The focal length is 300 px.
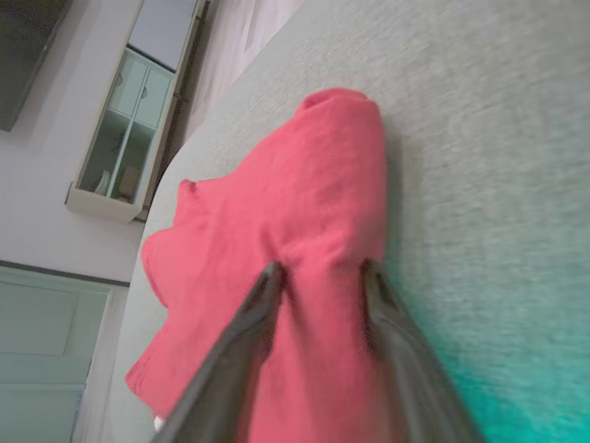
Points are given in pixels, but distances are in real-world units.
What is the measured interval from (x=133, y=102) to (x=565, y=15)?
90.07 inches

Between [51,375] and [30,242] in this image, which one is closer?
[30,242]

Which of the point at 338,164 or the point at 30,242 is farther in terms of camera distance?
the point at 30,242

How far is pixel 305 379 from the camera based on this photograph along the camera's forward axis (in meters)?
0.087

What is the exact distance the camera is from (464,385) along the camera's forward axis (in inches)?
2.85

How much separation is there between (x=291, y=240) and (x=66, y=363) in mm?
3082

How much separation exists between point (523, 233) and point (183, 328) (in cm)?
13.6

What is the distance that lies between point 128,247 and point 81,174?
0.568 m

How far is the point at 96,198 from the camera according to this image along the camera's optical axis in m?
1.798

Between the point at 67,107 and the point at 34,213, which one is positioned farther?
the point at 67,107

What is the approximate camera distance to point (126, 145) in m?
1.948

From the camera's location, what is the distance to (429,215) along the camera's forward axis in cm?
9.4

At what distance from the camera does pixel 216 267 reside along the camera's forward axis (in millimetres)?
125

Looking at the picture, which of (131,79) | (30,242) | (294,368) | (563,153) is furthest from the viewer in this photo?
(131,79)

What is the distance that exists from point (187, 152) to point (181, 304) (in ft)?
1.034

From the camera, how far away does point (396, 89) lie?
0.121 m

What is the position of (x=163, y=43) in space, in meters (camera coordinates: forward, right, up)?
(2.169, -0.881, 1.193)

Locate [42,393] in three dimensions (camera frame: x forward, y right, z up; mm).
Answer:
(2239, -1902, -1290)

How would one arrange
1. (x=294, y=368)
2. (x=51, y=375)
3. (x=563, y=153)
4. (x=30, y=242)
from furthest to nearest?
(x=51, y=375), (x=30, y=242), (x=294, y=368), (x=563, y=153)

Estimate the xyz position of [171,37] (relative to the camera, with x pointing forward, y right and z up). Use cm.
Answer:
(221.7, -84.6, 126.1)

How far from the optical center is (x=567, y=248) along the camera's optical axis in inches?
2.52

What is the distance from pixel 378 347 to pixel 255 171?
0.081 m

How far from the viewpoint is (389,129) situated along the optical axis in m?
0.118
